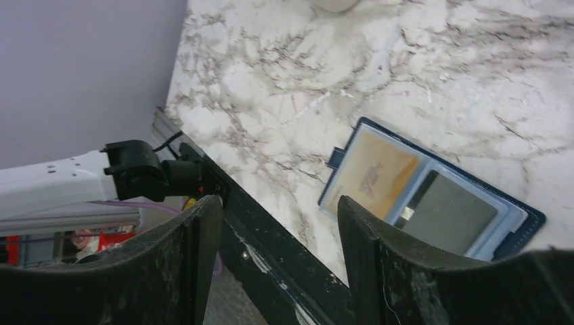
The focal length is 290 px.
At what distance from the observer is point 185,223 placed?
0.10m

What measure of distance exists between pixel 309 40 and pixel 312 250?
0.800ft

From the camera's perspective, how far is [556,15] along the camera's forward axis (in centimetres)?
18.8

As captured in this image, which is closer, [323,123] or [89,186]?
[323,123]

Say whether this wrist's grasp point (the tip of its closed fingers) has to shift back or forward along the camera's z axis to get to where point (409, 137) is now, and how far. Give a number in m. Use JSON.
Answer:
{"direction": "forward", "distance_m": 0.106}

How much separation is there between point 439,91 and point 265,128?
22.7cm

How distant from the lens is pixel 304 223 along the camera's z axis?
34.3 centimetres

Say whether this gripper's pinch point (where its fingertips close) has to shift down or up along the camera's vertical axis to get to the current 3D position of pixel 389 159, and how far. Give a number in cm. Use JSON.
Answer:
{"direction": "up", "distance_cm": 2.3}

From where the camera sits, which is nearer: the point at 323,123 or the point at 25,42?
the point at 323,123

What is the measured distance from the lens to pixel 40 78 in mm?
559

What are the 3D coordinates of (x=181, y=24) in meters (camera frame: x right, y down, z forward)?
(-0.245, -0.320, 0.668)

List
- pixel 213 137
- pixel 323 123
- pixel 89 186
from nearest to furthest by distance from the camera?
pixel 323 123
pixel 89 186
pixel 213 137

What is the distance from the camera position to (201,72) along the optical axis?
55.4 cm

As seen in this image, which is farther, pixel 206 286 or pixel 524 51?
pixel 524 51

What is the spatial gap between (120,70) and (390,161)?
0.63m

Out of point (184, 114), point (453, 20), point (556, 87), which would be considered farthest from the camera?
point (184, 114)

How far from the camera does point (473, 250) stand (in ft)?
0.67

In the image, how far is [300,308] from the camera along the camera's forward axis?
1.105ft

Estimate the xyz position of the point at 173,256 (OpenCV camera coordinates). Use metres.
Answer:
(-0.035, 0.028, 0.089)

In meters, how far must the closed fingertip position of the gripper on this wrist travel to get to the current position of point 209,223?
0.04

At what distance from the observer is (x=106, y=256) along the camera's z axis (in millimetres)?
75

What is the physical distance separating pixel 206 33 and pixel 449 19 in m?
0.44

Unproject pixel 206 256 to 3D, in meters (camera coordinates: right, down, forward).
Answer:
(-0.034, 0.038, 0.121)

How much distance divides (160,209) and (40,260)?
189.2 cm

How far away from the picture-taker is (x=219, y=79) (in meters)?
0.50

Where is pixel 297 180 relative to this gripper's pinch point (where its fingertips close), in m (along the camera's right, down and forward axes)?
(0.016, 0.000, 0.204)

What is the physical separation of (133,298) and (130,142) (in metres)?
0.45
